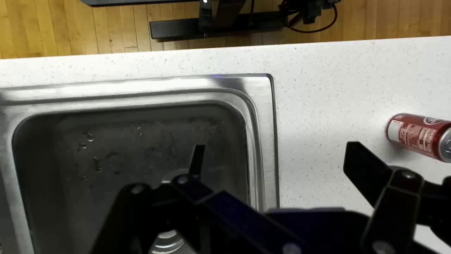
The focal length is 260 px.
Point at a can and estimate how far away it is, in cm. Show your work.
Pixel: (420, 132)
Edges: (417, 152), (424, 116)
Size in the image = √((424 - 417)² + (152 - 116)²) = 37 px
Actual size ≈ 5.5 cm
Depth = focal length · actual size / size in the image = 260 · 5.5 / 37 = 38.6 cm
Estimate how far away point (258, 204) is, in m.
0.44
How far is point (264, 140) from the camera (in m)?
0.42
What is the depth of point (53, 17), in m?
1.19
